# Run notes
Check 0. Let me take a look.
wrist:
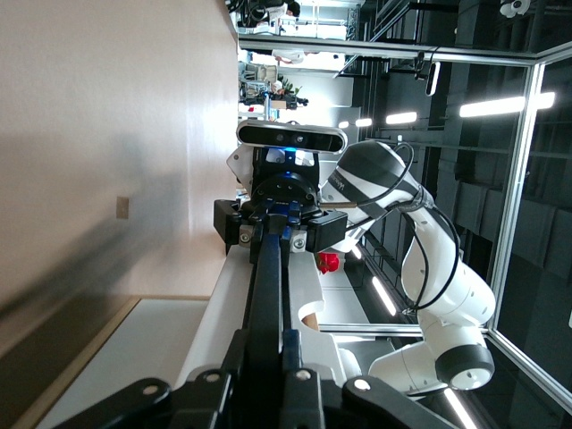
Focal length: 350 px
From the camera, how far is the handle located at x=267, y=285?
That's 18.4 centimeters.
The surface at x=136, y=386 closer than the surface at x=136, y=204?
yes
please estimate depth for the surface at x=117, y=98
34.3 centimeters.
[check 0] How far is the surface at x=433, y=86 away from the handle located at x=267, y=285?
~129.4 centimeters
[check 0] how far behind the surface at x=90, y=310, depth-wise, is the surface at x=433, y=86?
The surface at x=433, y=86 sits 94.0 centimeters further back.
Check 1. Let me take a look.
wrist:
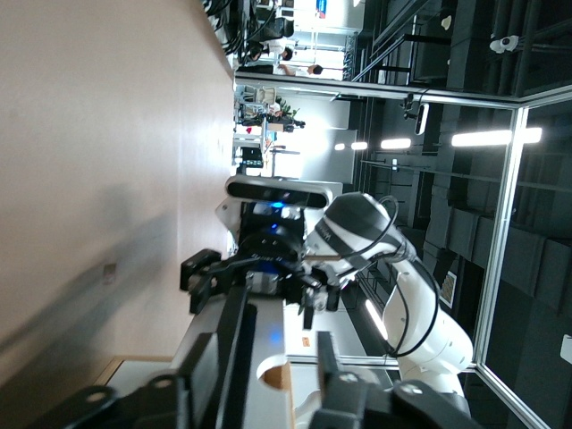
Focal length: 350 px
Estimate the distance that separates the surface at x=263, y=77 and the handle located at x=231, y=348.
122.8 centimeters or so.
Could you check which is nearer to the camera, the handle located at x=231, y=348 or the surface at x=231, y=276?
The handle located at x=231, y=348 is in front.
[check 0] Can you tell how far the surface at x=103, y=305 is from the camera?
I'd estimate 33.0 centimeters.
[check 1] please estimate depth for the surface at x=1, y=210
The depth is 22.4 centimeters.
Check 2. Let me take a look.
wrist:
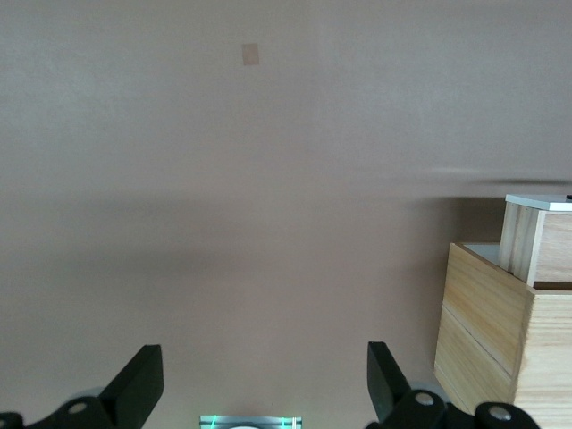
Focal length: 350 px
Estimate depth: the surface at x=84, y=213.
Depth: 56.7 centimeters.
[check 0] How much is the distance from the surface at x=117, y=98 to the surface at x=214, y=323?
About 26.0 centimeters.
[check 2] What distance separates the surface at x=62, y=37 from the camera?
The camera is 50.6 centimeters from the surface at x=62, y=37.
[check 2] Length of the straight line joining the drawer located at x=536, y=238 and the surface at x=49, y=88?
69.7 centimeters
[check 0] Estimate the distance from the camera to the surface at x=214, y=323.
The depth is 20.7 centimeters.
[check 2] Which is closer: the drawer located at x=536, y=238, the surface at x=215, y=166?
The drawer located at x=536, y=238 is the nearer one.
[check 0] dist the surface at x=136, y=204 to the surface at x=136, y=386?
About 32.5 centimeters, straight-line.
